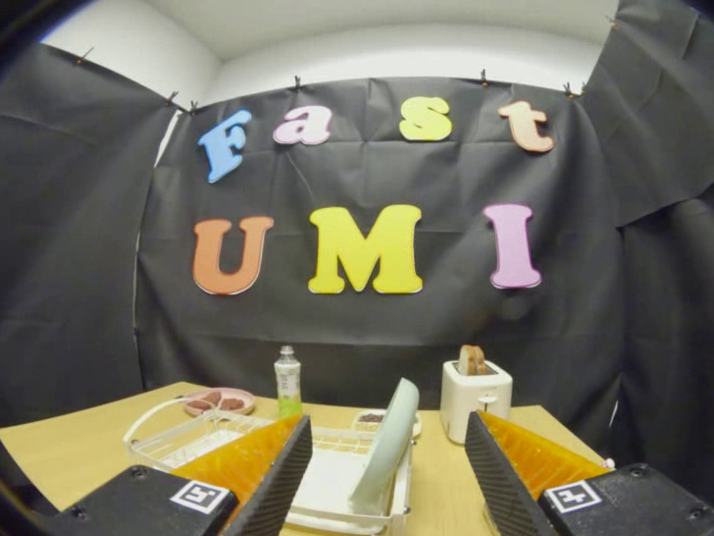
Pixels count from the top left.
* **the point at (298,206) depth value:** 96 cm
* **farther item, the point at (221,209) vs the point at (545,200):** the point at (221,209)
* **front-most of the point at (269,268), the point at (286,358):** the point at (286,358)
